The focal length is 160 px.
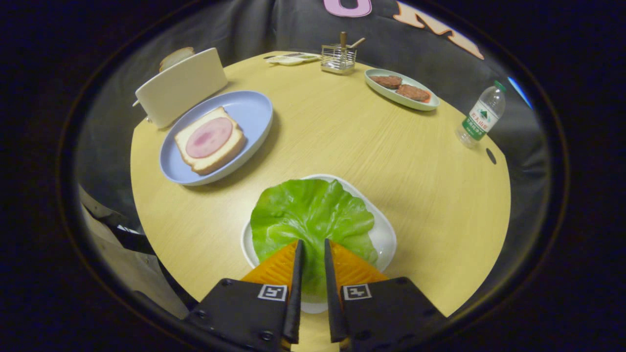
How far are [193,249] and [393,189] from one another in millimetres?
267

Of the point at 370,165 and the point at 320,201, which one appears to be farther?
the point at 370,165

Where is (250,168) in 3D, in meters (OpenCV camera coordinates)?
(-0.085, -0.020, 0.192)

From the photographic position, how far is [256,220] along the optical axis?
147 mm

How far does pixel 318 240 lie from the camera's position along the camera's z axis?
137 mm

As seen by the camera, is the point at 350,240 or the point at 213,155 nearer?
the point at 350,240

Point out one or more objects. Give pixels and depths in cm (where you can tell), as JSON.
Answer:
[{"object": "slice", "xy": [176, 57]}, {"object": "white tray", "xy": [384, 234], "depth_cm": 14.7}, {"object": "blue plate", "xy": [255, 110], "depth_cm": 22.6}]

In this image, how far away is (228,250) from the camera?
142 millimetres

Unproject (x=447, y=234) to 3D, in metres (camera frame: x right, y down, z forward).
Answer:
(0.180, 0.083, 0.155)

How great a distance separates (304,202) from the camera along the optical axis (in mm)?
154

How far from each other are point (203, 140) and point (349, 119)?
230mm

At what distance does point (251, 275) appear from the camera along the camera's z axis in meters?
0.081

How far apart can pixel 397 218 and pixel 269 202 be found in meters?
0.145

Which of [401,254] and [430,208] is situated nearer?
[401,254]

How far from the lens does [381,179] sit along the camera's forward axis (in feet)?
0.631

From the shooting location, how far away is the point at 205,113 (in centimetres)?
22.2

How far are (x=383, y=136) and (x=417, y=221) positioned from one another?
6.11 inches

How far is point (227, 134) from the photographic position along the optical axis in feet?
0.597
